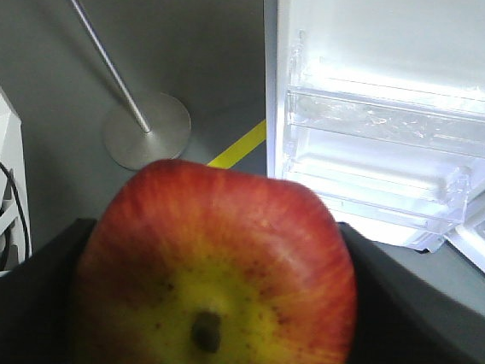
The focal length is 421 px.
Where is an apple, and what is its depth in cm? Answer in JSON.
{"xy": [215, 271], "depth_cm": 8.7}
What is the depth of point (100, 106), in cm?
140.1
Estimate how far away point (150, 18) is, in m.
1.58
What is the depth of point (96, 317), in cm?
8.8
